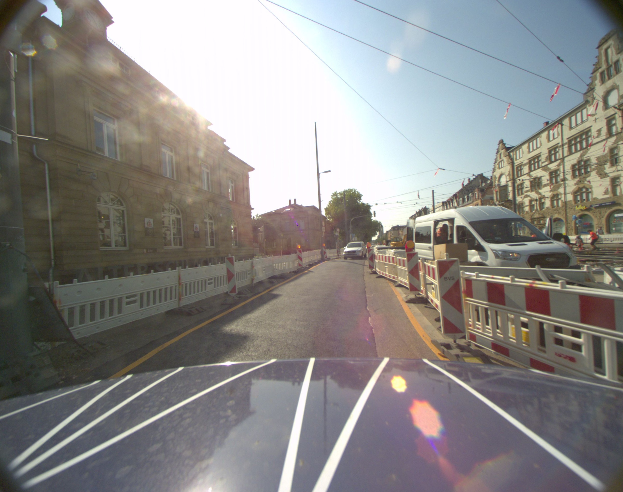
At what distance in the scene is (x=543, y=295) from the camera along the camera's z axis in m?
3.18

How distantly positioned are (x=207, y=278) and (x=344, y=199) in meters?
54.1

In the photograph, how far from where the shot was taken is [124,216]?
1104cm

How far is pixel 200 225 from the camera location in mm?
15616

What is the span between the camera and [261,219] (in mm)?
45412

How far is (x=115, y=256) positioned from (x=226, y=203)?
10.3m

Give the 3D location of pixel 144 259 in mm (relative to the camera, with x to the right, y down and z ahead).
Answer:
(-8927, 597, 11597)

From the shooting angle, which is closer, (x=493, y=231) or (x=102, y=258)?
(x=493, y=231)

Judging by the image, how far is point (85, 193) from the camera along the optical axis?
9312mm

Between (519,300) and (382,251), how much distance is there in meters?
9.20

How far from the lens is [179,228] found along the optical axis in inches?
565

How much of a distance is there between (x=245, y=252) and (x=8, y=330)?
65.8 feet

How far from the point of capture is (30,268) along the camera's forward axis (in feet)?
26.3

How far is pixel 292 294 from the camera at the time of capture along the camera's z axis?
7.01 meters

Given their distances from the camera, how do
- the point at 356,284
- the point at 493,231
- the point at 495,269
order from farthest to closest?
1. the point at 356,284
2. the point at 493,231
3. the point at 495,269

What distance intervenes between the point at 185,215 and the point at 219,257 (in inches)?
170

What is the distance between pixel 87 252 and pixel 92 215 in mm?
1626

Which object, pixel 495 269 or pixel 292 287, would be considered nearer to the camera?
pixel 495 269

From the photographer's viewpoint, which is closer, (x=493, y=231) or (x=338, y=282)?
(x=493, y=231)

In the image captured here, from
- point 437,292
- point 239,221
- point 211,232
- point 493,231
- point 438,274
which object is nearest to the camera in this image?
point 437,292

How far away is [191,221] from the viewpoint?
583 inches

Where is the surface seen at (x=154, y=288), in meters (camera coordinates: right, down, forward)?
(-3.46, 0.88, 4.79)

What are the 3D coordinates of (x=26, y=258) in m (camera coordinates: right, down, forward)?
(-10.39, 0.37, 7.95)
